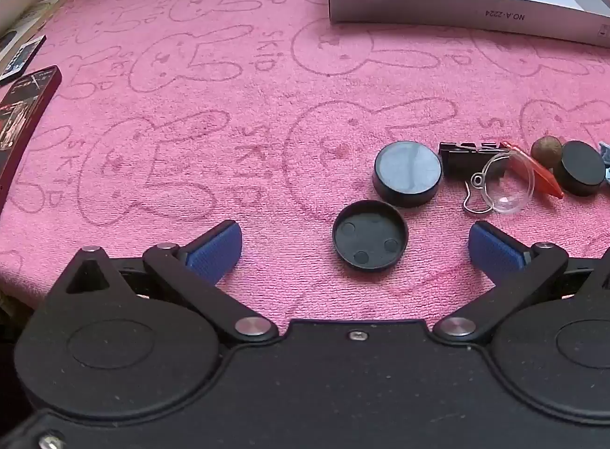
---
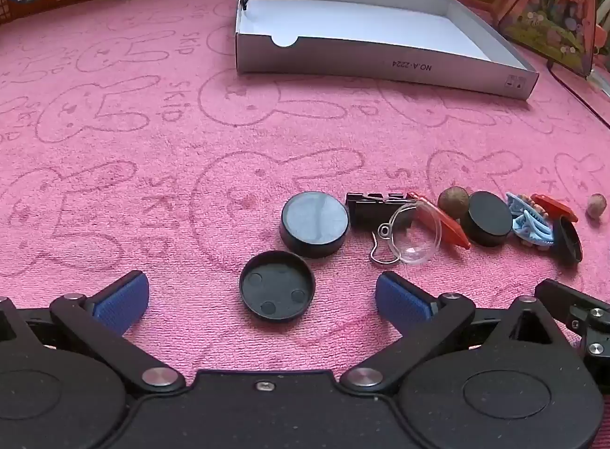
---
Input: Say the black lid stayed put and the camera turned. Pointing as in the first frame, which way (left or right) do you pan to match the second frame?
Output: right
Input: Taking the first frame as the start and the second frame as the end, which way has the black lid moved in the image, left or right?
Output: left
